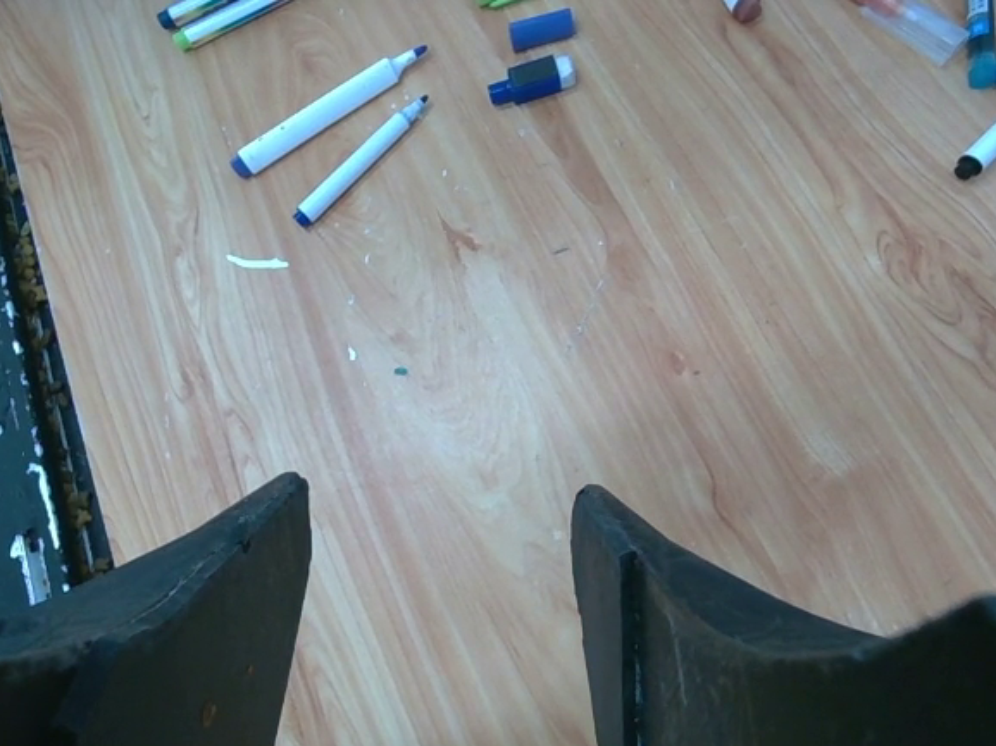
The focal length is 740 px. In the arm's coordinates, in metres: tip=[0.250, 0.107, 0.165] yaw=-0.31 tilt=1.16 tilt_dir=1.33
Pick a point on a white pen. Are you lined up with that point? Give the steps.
White pen: pixel (386, 136)
Spot straight below the gripper: (517, 557)
Gap right in the picture: about -0.058 m
Gap up in the picture: about 0.199 m
Picture right, in the arm's axes = (cos(yaw), sin(yaw)) = (cos(-0.31), sin(-0.31)) = (0.952, -0.305)
Picture up, in the arm's axes = (-sin(yaw), cos(yaw)) = (0.305, 0.952)
Move = gap right * picture right + gap up * picture up = -0.058 * (0.952, -0.305) + 0.199 * (0.305, 0.952) = (0.005, 0.207) m
New position = tip + move = (0.250, 0.107) + (0.005, 0.207) = (0.255, 0.314) m
Distance to move = sqrt(0.005^2 + 0.207^2) = 0.207 m
Lined up (within 0.02 m)? 0.207 >= 0.02, so no
